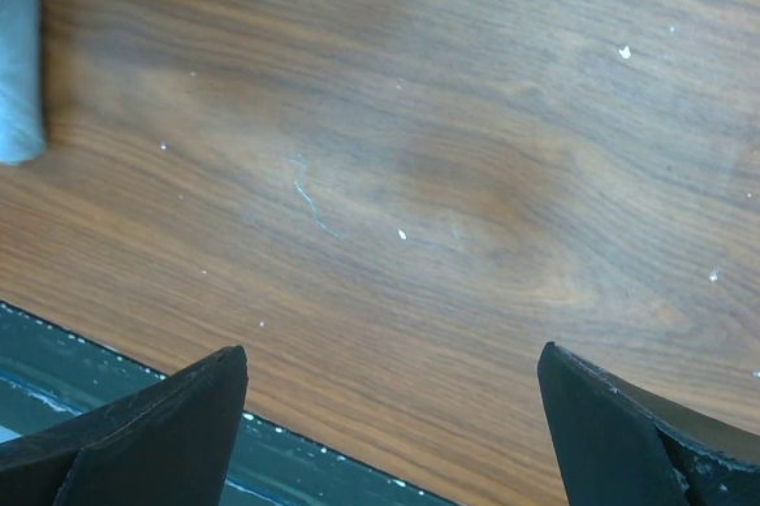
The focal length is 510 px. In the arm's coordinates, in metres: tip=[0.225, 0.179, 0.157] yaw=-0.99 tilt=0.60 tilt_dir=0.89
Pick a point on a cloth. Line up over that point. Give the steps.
Cloth: pixel (4, 24)
Spot straight below the gripper: (448, 247)
Error right in the picture ≈ -0.242 m
Error up in the picture ≈ 0.118 m
Picture right, in the arm's axes = (cos(yaw), sin(yaw)) = (cos(-0.99), sin(-0.99)) = (0.549, -0.836)
Picture up, in the arm's axes = (-sin(yaw), cos(yaw)) = (0.836, 0.549)
Move = error right * picture right + error up * picture up = -0.242 * (0.549, -0.836) + 0.118 * (0.836, 0.549) = (-0.034, 0.267) m
Goal = tip + move = (0.225, 0.179) + (-0.034, 0.267) = (0.191, 0.446) m
Length of the move = sqrt((-0.034)^2 + 0.267^2) = 0.269 m
Already lined up (within 0.02 m)? 0.269 >= 0.02, so no
